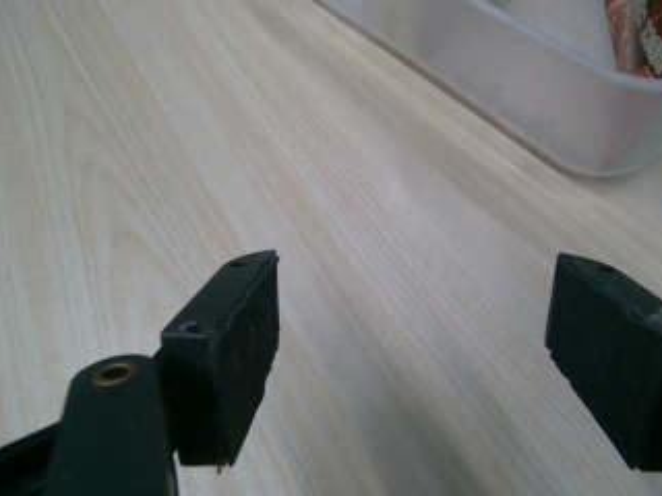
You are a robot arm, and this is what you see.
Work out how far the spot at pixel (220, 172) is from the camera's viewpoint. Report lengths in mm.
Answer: That's 187mm.
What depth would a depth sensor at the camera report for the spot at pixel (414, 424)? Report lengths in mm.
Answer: About 126mm.
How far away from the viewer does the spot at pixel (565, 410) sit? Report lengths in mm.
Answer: About 120mm.
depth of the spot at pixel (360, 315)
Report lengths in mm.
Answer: About 145mm.
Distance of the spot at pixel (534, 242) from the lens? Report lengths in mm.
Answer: I'd say 148mm.
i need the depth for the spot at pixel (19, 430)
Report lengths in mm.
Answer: The camera is 145mm from the spot at pixel (19, 430).
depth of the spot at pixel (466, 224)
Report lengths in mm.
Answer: That's 156mm.
